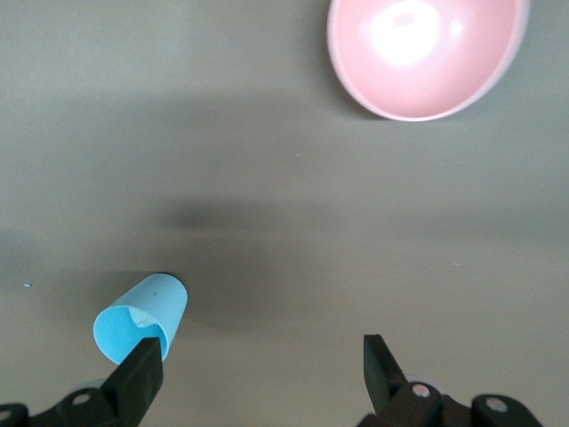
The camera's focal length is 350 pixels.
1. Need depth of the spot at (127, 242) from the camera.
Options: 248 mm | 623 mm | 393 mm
393 mm
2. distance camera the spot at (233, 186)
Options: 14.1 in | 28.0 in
14.1 in
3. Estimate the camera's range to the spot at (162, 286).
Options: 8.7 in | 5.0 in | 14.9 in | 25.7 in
14.9 in
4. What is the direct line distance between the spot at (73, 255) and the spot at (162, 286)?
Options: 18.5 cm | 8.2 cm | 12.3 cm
12.3 cm
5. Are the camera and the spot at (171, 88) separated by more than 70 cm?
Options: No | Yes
No
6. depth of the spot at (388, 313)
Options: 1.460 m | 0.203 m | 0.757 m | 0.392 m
0.392 m
